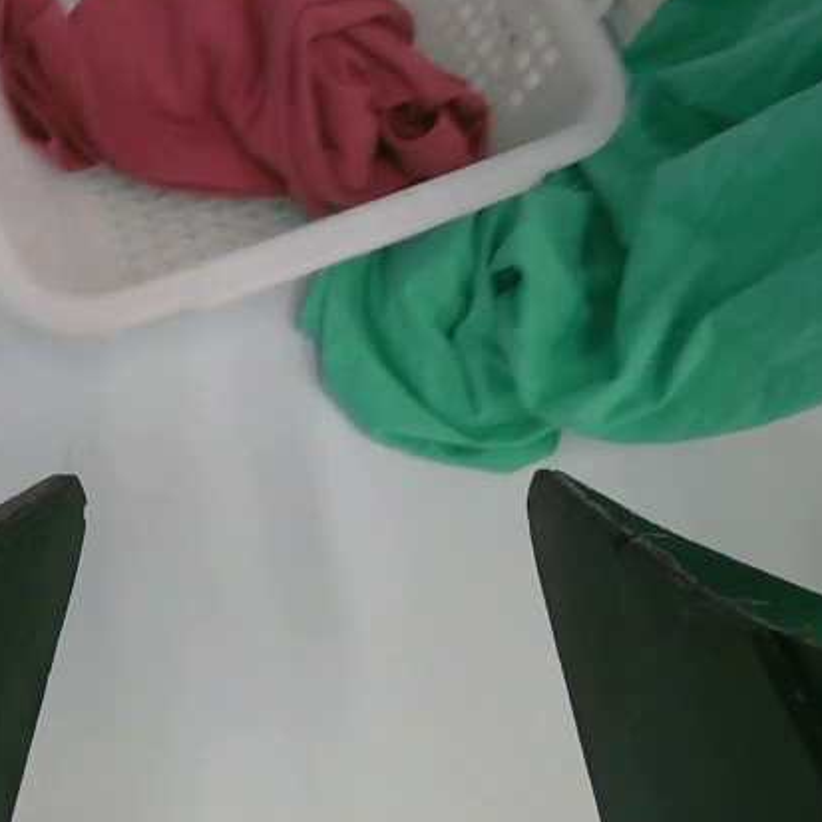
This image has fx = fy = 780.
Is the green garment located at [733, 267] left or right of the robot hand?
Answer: right
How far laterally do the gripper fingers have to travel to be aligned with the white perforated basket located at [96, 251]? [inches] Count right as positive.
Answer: -4.0
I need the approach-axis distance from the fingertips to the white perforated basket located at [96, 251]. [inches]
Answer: 8.3
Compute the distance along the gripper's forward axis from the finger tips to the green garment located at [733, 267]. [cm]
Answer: 13.5
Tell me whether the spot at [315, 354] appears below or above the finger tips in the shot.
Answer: above
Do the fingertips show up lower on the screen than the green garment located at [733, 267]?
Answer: yes
